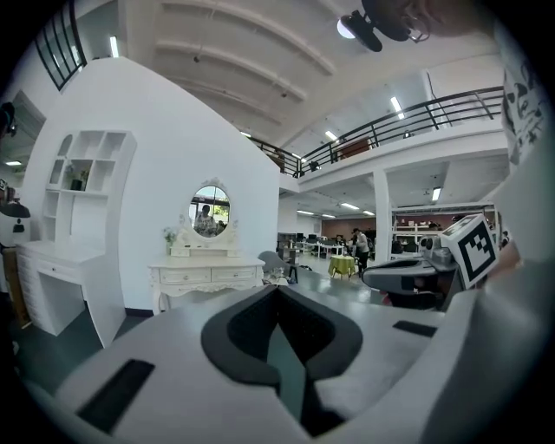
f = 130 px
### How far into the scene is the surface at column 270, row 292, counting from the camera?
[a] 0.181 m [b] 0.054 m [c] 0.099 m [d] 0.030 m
[c] 0.099 m

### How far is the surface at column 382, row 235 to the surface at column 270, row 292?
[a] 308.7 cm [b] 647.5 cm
[a] 308.7 cm

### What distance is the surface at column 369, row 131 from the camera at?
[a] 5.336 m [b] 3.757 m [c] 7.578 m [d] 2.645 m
[d] 2.645 m

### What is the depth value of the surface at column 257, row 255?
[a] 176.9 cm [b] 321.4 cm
[a] 176.9 cm

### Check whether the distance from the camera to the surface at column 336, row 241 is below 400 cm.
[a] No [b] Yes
[a] No

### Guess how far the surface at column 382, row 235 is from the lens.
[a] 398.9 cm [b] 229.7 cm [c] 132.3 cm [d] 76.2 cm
[b] 229.7 cm

